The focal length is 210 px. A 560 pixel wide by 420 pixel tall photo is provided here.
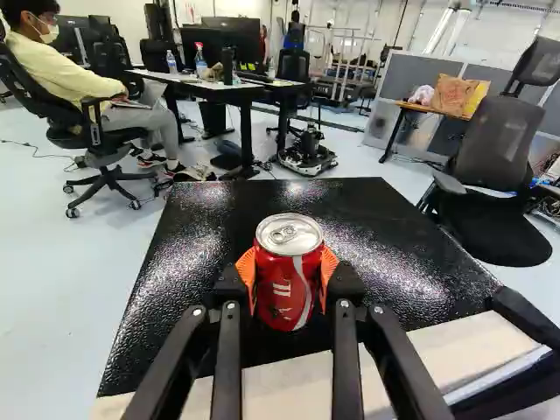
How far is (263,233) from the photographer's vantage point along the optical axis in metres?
0.18

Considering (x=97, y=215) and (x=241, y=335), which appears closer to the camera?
(x=241, y=335)

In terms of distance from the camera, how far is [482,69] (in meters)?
2.29

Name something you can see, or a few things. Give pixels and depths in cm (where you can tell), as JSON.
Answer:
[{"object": "desk", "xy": [232, 87]}, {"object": "office chair", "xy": [499, 144], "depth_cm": 106.1}, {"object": "red drink can", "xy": [286, 283], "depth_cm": 17.1}]

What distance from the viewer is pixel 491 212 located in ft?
3.69

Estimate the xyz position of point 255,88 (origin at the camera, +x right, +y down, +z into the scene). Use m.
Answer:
(-0.244, -0.973, 1.570)

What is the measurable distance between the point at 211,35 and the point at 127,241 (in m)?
1.65

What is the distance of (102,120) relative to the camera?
1206mm

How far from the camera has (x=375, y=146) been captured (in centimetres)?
329.4

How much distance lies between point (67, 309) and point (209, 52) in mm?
1925

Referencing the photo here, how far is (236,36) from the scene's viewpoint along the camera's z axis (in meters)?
1.68

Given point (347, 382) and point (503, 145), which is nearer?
point (347, 382)

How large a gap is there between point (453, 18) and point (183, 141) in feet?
13.23

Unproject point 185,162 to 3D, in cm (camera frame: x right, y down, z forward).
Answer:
(-112.4, -61.1, 228.7)

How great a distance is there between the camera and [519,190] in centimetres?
113.1

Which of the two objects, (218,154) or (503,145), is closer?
(503,145)

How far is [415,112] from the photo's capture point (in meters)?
2.80

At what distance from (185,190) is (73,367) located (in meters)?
0.98
